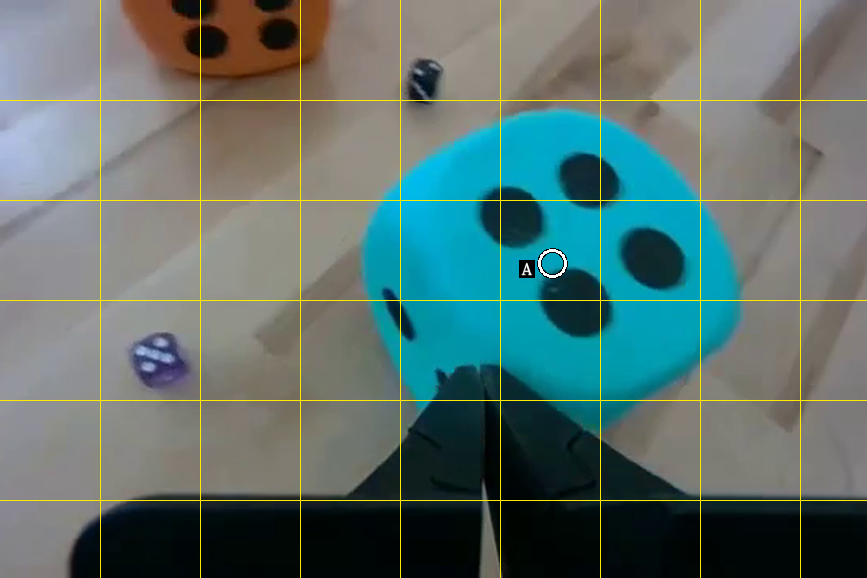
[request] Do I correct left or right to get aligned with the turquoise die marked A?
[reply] For the turquoise die marked A, it's right.
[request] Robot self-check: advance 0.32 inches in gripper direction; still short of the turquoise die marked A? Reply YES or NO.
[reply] YES.
